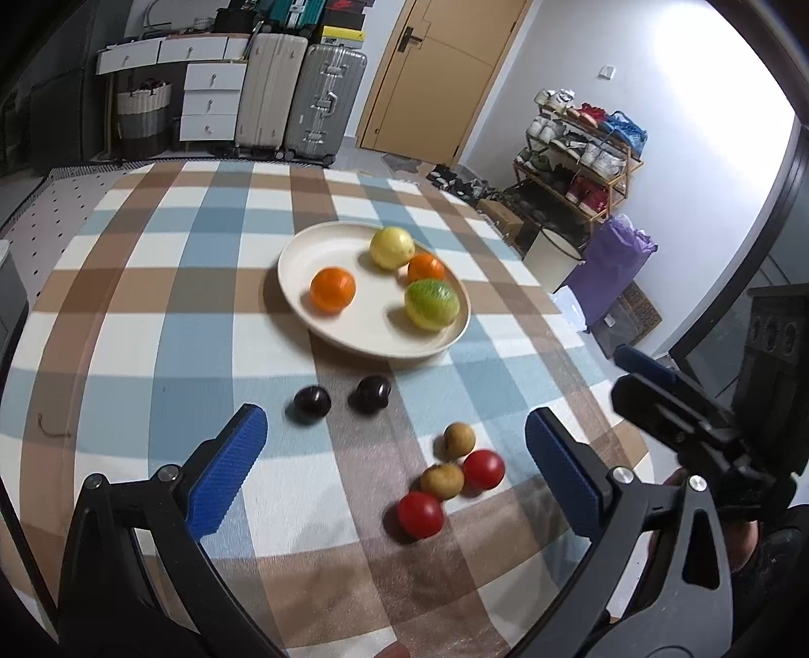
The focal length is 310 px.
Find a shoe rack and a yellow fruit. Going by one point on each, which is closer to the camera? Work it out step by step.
Shoe rack: at (582, 147), depth ≈ 119.7 cm
Yellow fruit: at (392, 247), depth ≈ 32.4 cm
Compare the depths: 32.4 < 119.7
Answer: yellow fruit
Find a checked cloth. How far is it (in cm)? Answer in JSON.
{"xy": [152, 304], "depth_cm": 21.2}
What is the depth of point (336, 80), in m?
1.31
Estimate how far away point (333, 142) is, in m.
1.60
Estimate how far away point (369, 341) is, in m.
0.27
